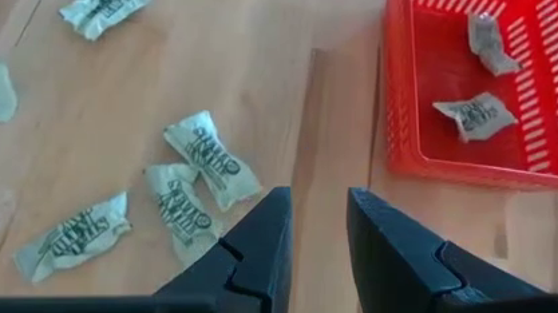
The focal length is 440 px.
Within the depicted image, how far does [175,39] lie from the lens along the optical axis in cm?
25.9

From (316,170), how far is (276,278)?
0.18m

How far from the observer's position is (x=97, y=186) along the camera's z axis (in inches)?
8.77

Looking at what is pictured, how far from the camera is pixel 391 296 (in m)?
0.08

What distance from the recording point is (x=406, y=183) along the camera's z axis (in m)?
0.25

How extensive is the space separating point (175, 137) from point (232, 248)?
167mm

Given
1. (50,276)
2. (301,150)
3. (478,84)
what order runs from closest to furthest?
(50,276) → (301,150) → (478,84)

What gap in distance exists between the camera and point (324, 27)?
281 mm

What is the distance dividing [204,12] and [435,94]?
155mm

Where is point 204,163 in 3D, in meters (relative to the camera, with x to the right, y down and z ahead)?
(-0.038, 0.004, 0.225)

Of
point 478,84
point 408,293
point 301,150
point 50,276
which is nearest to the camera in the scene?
point 408,293

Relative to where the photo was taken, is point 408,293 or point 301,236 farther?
point 301,236

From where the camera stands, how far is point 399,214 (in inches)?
3.53

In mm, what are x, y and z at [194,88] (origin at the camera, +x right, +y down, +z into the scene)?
(-48, -39, 250)

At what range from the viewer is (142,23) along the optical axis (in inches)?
10.17

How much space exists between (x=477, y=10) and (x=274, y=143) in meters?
0.17

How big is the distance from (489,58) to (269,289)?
0.27 meters

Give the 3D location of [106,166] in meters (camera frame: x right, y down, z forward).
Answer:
(-0.089, 0.005, 0.227)

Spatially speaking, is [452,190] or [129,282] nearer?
[129,282]

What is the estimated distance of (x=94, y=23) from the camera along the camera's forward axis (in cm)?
24.4

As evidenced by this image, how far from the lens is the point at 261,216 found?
8.7 centimetres

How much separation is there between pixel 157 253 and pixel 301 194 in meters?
0.08

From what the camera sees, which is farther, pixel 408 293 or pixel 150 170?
pixel 150 170
